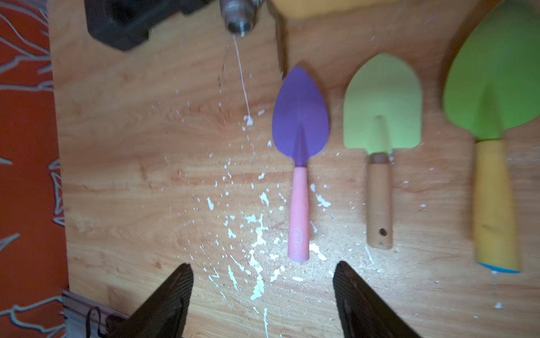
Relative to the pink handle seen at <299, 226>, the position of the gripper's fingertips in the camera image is lower.
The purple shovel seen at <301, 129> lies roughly 181 millimetres from the fingertips.
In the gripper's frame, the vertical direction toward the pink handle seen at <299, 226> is down.
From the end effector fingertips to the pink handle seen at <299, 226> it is 136 millimetres.
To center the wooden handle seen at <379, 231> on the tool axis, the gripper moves 114 millimetres to the right and 52 millimetres down.
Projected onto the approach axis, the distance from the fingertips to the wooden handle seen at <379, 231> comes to 80 millimetres.
